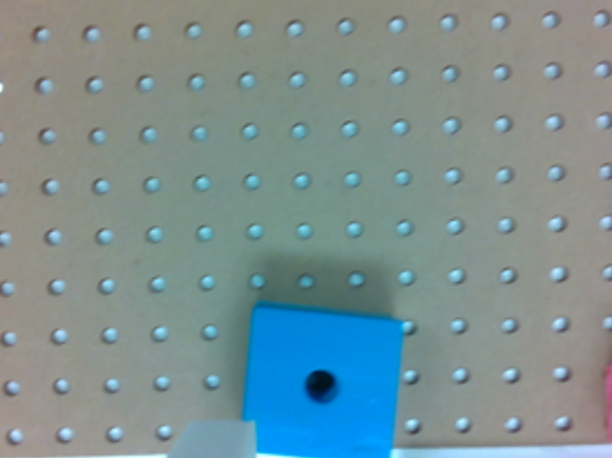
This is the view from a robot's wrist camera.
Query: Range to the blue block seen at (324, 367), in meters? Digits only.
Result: 0.318
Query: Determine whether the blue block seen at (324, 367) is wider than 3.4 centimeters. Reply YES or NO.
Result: YES
